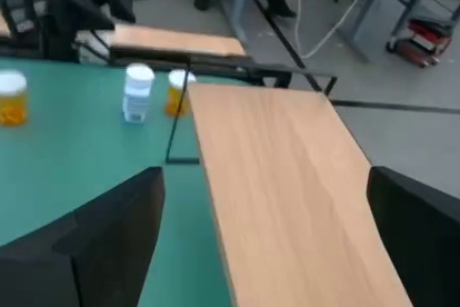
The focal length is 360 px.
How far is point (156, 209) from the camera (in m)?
0.10
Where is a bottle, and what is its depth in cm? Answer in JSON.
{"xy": [138, 72], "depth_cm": 52.7}
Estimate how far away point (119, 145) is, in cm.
52.3
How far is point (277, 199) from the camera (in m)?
0.33
